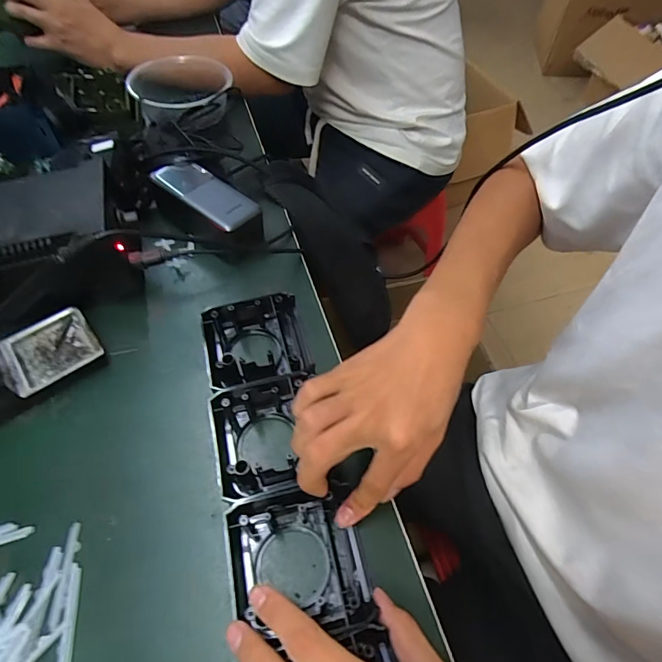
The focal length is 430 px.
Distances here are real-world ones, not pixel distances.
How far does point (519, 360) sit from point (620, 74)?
4.313 ft

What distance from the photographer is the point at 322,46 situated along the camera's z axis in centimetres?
61.5

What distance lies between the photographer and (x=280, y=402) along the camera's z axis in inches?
14.77

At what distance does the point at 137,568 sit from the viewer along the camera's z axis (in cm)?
30.8

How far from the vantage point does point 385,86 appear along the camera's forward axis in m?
0.74

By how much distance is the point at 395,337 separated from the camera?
1.053 feet

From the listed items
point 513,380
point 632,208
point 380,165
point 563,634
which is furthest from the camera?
point 380,165

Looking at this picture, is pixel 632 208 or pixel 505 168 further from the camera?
pixel 505 168

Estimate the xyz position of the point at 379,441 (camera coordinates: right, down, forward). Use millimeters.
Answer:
(32, 73, 288)

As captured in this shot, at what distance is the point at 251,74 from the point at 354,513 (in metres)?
0.59

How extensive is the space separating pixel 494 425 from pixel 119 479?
37.4cm

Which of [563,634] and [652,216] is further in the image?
[563,634]

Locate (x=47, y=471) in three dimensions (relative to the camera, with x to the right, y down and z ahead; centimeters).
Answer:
(-22.1, 10.9, 33.7)

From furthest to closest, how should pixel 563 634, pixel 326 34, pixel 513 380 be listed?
pixel 326 34, pixel 513 380, pixel 563 634

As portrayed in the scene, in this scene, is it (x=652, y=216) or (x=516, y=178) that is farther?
(x=516, y=178)

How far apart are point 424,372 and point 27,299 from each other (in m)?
0.37

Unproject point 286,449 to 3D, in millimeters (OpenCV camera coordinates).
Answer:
(-37, 98, 357)

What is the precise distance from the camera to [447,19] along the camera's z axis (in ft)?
2.33

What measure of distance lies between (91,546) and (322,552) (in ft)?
0.55

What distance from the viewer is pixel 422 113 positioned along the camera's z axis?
30.82 inches

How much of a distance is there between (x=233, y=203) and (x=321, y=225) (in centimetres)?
13.6

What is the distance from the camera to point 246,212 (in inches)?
17.62

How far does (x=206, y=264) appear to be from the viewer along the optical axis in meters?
0.47
